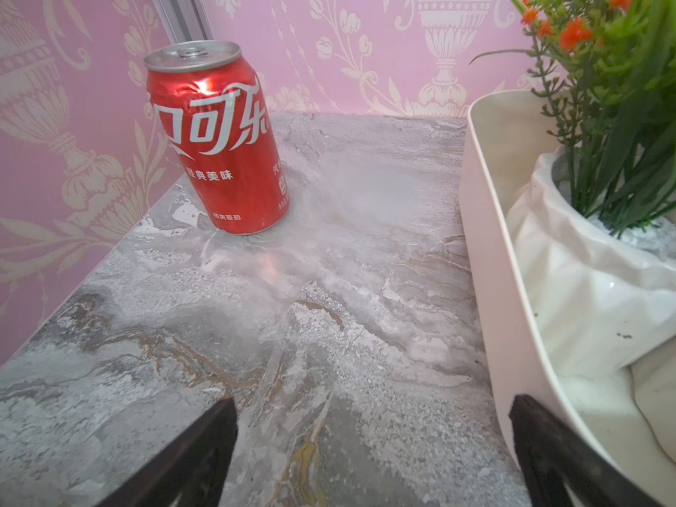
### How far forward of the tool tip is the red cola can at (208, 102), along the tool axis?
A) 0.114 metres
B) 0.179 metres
A

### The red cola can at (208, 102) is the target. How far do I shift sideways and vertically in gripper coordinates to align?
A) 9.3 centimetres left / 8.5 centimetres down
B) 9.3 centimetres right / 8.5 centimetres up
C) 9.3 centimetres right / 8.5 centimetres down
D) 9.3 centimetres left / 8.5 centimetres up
D

